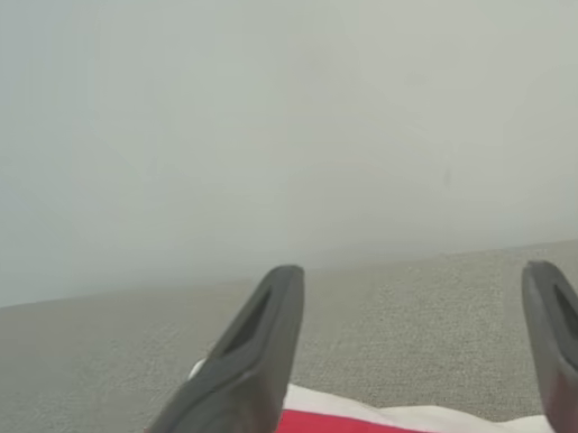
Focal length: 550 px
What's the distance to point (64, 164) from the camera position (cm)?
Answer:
71.1 centimetres.
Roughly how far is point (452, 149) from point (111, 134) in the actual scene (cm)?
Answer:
37.0 centimetres.
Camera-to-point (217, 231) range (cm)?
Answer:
66.4 centimetres.
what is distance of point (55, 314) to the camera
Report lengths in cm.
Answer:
57.1 centimetres.
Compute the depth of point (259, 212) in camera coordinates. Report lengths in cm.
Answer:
62.7 centimetres.
